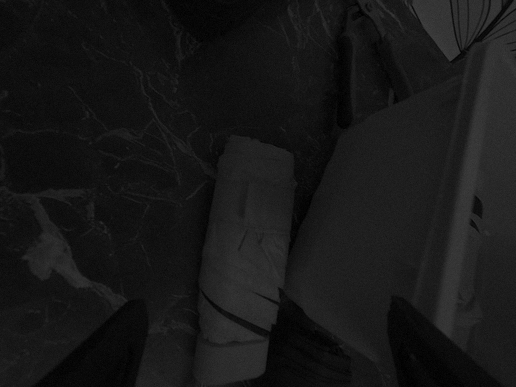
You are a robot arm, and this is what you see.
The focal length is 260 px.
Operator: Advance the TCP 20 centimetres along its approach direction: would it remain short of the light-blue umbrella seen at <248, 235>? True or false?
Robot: False.
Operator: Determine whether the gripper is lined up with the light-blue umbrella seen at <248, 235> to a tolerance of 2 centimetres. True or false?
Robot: False.
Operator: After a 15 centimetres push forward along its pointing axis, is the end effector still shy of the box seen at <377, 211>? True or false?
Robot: False.
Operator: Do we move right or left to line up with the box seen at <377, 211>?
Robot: The answer is right.
